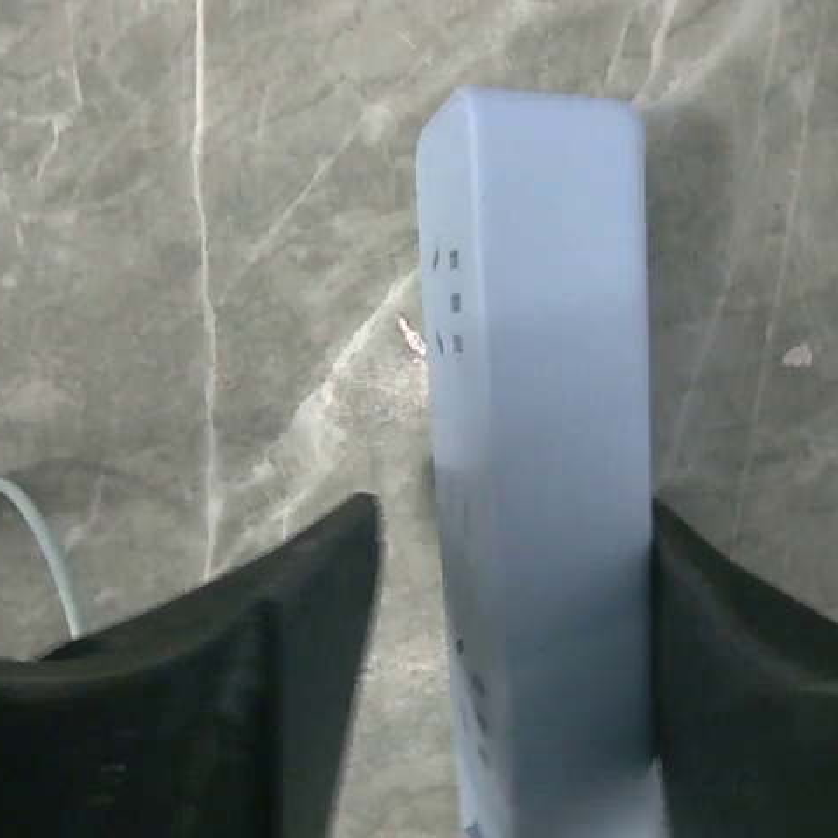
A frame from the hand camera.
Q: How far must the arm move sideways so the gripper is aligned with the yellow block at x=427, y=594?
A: not found
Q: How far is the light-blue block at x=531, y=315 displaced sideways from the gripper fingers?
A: right 0.5 centimeters
